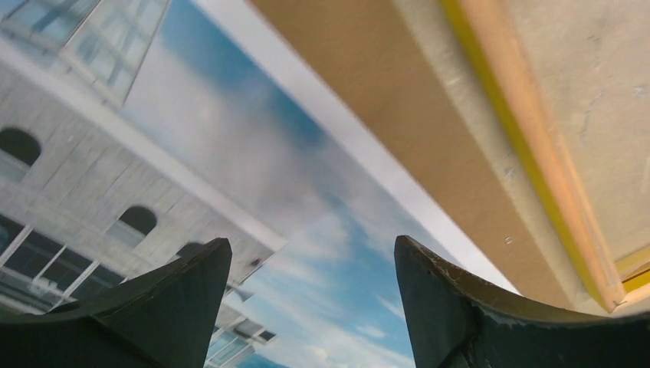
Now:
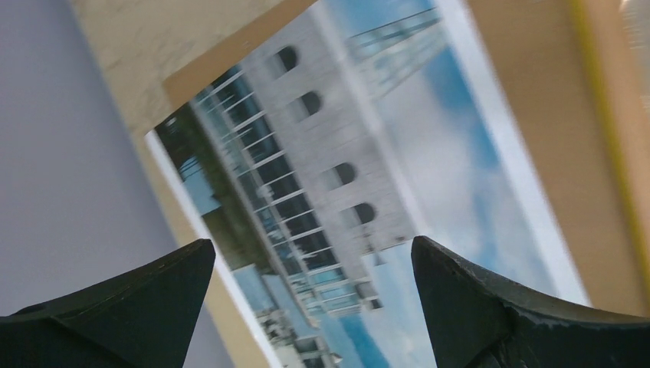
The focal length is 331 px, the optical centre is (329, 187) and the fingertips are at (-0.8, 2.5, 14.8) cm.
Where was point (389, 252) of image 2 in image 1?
[251, 282]
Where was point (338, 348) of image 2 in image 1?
out of view
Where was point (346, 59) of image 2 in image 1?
[29, 62]
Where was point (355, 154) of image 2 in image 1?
[136, 192]
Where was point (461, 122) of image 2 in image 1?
[251, 100]
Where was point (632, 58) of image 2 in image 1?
out of view
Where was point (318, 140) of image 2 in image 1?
[71, 194]
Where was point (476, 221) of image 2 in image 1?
[339, 222]
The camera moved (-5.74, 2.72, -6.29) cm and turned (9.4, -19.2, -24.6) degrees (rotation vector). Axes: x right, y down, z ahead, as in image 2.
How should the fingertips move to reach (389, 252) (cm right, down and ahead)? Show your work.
Same point in image 1: (251, 282)
Lens distortion: small
With the camera's turn undone = (251, 282) rotated by (-9.4, 19.2, 24.6) degrees = (315, 318)
Disparity in x = 315 − 389 = -74 px
Pixels from centre = 315 − 329 = -14 px
Depth = (focal length × move right − pixels from centre × move ahead) / disparity = (331 × (-5.74) − (-14) × (-6.29)) / (-74) = (-1899.94 − 88.06) / (-74) = -1988 / (-74) = 26.9 cm
Right of the camera = (x − centre x) × depth / focal length = (389 − 329) × 26.9 / 331 = 4.9 cm
Down from the camera = (y − centre y) × depth / focal length = (252 − 187) × 26.9 / 331 = 5.3 cm
From the fingertips = (right, down, depth) − fingertips = (4.9, 5.3, 26.9) − (-0.8, 2.5, 14.8) = (5.7, 2.8, 12.1) cm
Between the fingers? no
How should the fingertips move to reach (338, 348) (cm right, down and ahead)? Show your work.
Same point in image 1: out of view, so can't triangulate
Depth ≈ 31.5 cm
Right of the camera ≈ 0.8 cm
Down from the camera ≈ 15.5 cm
From the fingertips = (right, down, depth) − fingertips = (0.8, 15.5, 31.5) − (-0.8, 2.5, 14.8) = (1.6, 13.0, 16.7) cm
Between the fingers? no
